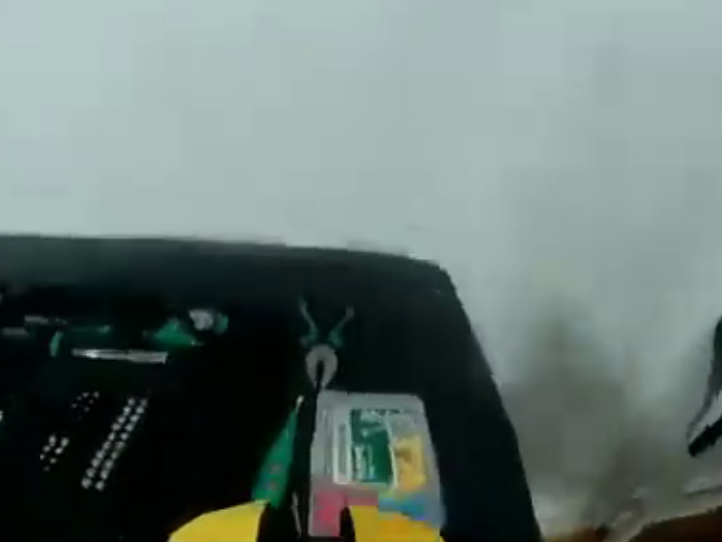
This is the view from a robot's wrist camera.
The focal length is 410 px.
* **the surface at x=231, y=298 / the surface at x=244, y=521 distance (cm):** 30.9
* **spatial distance the surface at x=319, y=64 to the surface at x=187, y=0 (cm):** 22.2
* **the surface at x=187, y=0 range from camera (cm):** 45.1
* **measured depth of the surface at x=248, y=85 (cm):** 51.2
* **range to the surface at x=231, y=298 (cm):** 37.7
